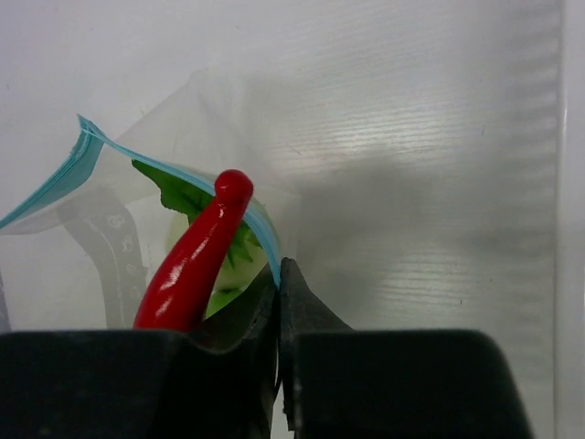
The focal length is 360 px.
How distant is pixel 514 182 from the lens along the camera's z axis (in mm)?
180

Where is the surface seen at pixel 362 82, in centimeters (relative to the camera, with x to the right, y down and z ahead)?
(4.0, -8.2, 21.1)

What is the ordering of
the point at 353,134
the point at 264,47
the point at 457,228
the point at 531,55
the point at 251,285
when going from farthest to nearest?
the point at 264,47 → the point at 353,134 → the point at 457,228 → the point at 531,55 → the point at 251,285

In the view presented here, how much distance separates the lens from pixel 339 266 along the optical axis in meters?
0.239

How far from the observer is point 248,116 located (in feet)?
0.842

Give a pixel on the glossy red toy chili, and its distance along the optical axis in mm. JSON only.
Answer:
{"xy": [192, 255], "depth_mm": 124}

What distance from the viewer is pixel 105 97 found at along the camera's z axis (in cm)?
33.6

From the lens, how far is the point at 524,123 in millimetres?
174

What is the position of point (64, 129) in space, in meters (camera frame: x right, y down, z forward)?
(-0.244, -0.099, 0.380)

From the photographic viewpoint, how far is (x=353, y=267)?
234 millimetres

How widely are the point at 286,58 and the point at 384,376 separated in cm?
23.5

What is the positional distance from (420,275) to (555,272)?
0.066 meters

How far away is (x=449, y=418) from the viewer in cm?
3.0

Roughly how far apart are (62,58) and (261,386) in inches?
16.35

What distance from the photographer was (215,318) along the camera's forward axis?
8.8 cm

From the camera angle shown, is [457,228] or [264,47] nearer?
[457,228]

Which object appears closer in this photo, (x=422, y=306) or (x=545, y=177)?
(x=545, y=177)
